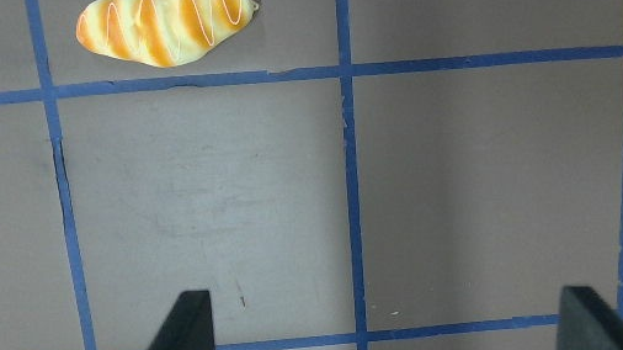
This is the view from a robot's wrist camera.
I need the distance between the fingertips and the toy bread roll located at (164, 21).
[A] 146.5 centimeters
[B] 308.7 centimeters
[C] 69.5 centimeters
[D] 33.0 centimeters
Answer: D
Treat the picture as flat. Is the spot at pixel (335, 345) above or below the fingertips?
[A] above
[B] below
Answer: B
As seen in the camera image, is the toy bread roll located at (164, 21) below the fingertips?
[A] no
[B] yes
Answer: A
